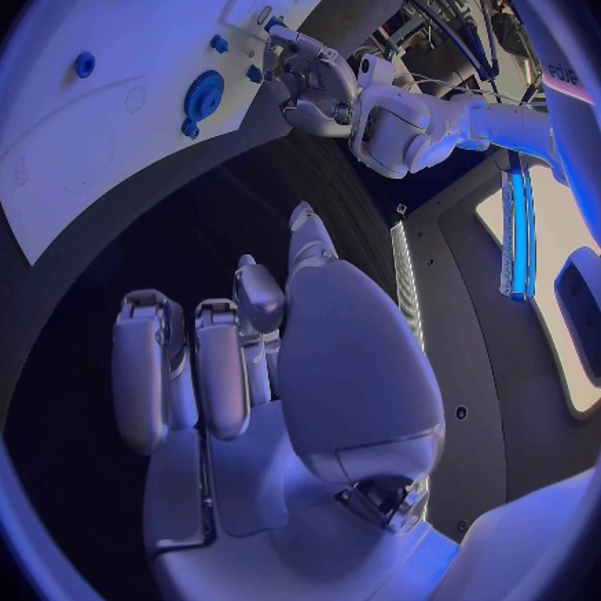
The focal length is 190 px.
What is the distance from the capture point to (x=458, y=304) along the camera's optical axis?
4.714ft

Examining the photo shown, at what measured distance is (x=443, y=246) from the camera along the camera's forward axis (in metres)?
1.865

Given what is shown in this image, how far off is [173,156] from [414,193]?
10.542ft

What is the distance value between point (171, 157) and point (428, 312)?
7.068 ft

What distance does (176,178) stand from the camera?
0.275 m

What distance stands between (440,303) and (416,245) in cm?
92.0

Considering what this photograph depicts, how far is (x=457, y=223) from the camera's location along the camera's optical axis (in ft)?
5.958

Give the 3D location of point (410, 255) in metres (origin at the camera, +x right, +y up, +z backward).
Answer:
(1.514, 0.488, -2.263)

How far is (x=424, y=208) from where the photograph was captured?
2.434 metres

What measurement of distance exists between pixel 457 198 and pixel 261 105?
2976mm

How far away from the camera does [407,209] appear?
8.520 feet

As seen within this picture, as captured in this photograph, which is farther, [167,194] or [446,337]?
[446,337]

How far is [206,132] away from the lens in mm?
242

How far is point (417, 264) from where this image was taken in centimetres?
209.4

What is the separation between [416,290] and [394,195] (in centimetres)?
137.5

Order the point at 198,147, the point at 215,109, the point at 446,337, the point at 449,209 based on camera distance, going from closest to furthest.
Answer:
the point at 215,109
the point at 198,147
the point at 446,337
the point at 449,209

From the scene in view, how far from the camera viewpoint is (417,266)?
2081mm

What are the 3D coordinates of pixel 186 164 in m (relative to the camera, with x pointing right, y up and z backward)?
(-0.216, 0.203, -0.273)

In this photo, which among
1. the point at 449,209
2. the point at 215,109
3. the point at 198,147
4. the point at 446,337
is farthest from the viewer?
the point at 449,209

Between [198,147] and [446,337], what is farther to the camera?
[446,337]

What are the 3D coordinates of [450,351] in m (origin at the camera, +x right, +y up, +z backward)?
(1.338, -0.379, -1.327)

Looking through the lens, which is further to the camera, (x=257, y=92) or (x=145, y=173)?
(x=257, y=92)
